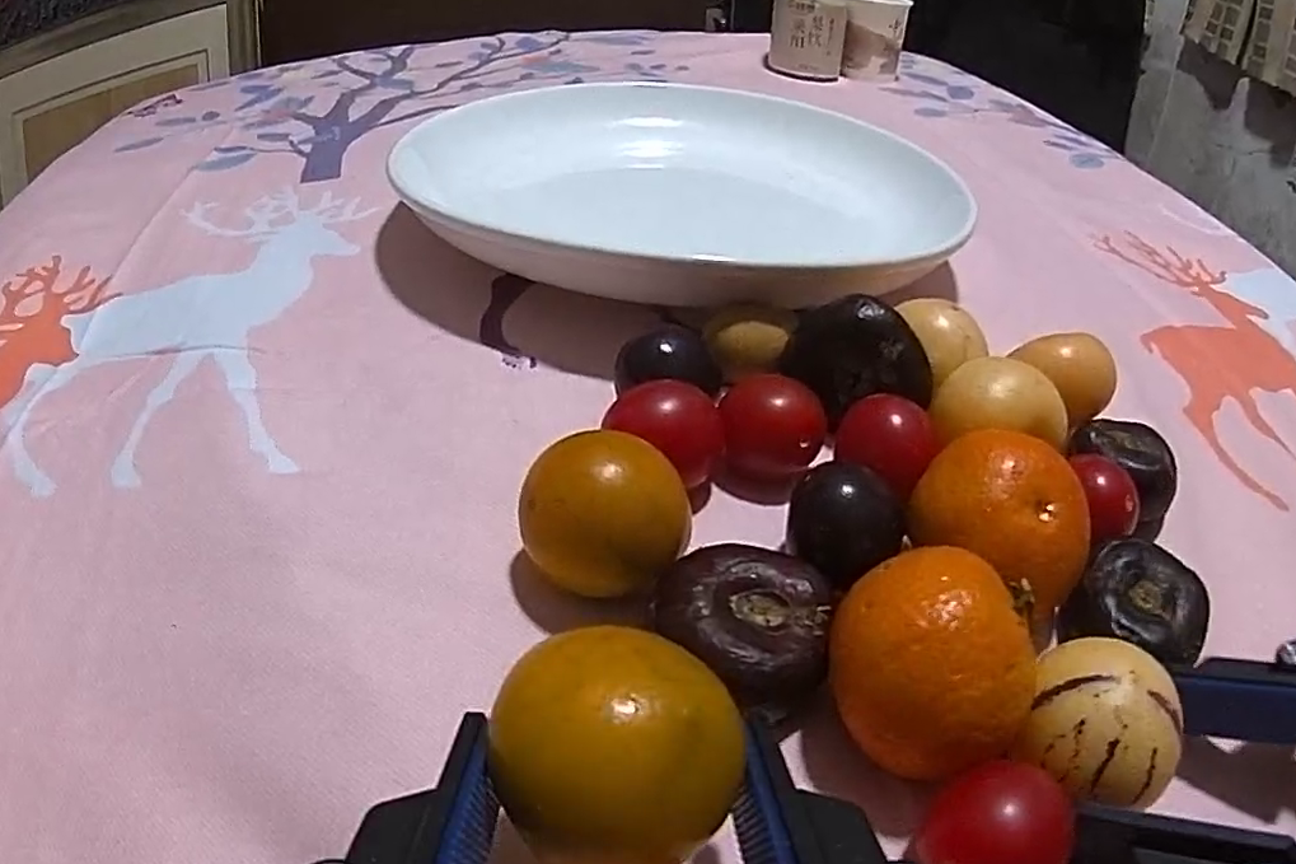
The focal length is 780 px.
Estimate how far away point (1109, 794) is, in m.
0.13
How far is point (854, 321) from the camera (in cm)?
20.7
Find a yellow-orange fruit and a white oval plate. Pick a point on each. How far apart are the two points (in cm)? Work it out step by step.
Yellow-orange fruit: pixel (616, 748), depth ≈ 9.7 cm
White oval plate: pixel (682, 196), depth ≈ 33.8 cm
Offset in the image plane ≈ 19.1 cm
Depth offset = 33.8 − 9.7 = 24.1 cm
Total distance = √(offset in the image plane² + depth offset²) = √(19.1² + 24.1²) = 30.8 cm
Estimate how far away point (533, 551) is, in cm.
17.0
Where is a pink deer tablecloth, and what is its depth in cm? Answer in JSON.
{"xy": [113, 672], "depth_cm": 15.7}
